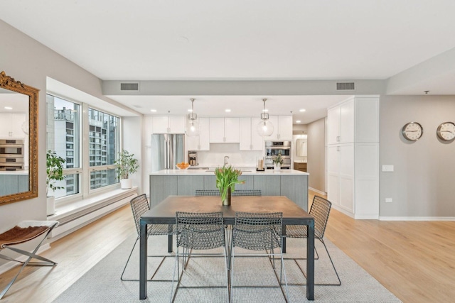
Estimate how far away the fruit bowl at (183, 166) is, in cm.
561.3
